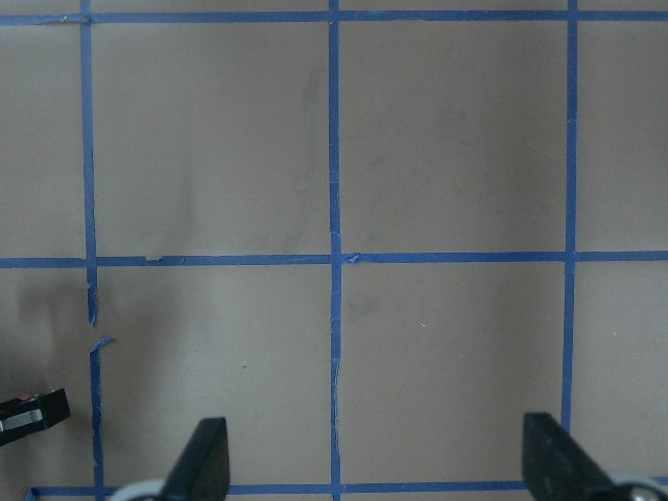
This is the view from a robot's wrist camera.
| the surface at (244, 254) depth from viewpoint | 48 cm |
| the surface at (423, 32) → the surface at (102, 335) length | 44 cm |
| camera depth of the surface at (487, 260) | 49 cm |
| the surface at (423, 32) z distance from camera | 48 cm |
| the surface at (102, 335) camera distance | 49 cm |
